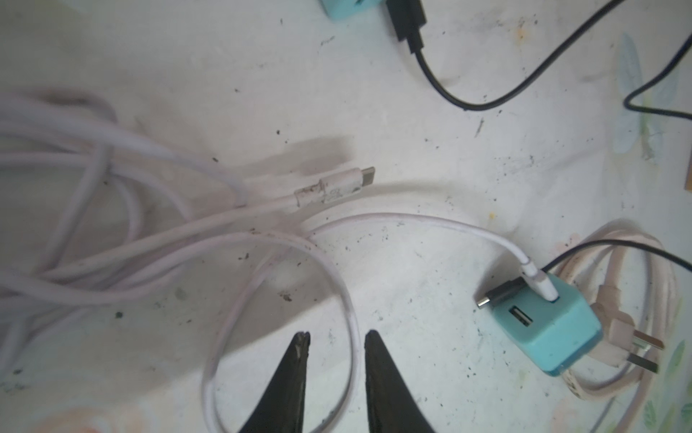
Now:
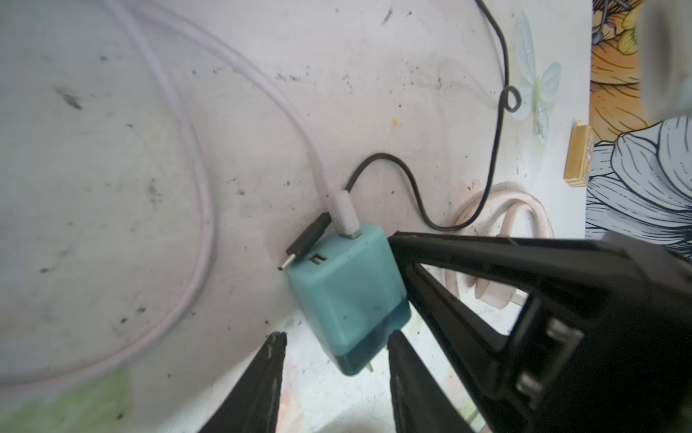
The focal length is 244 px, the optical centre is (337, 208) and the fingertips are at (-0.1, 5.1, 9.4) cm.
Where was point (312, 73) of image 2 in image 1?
[422, 209]
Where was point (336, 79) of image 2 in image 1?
[440, 205]
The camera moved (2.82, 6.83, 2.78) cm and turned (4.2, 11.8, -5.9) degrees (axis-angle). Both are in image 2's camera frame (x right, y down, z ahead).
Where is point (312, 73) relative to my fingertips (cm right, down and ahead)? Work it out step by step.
Same point in image 1: (422, 209)
Lens distortion: small
Without the rotation = (422, 209) rotated by (-4.2, -11.8, 5.9) degrees = (368, 232)
Shift in y = 232 − 73 = 159 px
Pixels from centre = 232 − 208 = 24 px
Depth = (focal length × move down − pixels from centre × move ahead) ÷ shift = (244 × 6.83 − 24 × 2.78) ÷ 159 = (1666.52 − 66.72) ÷ 159 = 1599.8 ÷ 159 = 10.1 cm
Right of the camera ≈ -1.0 cm
Down from the camera ≈ -5.2 cm
From the fingertips = (right, down, depth) − fingertips = (-1.0, -5.2, 10.1) − (-0.1, 5.1, 9.4) = (-0.9, -10.3, 0.7) cm
Would the fingertips close on that exact spot? no
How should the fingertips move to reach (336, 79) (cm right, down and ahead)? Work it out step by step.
Same point in image 1: (440, 205)
Lens distortion: small
Without the rotation = (440, 205) rotated by (-4.2, -11.8, 5.9) degrees = (384, 230)
Shift in y = 230 − 79 = 151 px
Pixels from centre = 230 − 208 = 22 px
Depth = (focal length × move down − pixels from centre × move ahead) ÷ shift = (244 × 6.83 − 22 × 2.78) ÷ 151 = (1666.52 − 61.16) ÷ 151 = 1605.36 ÷ 151 = 10.6 cm
Right of the camera ≈ -0.1 cm
Down from the camera ≈ -5.3 cm
From the fingertips = (right, down, depth) − fingertips = (-0.1, -5.3, 10.6) − (-0.1, 5.1, 9.4) = (0.0, -10.4, 1.2) cm
Would the fingertips close on that exact spot? no
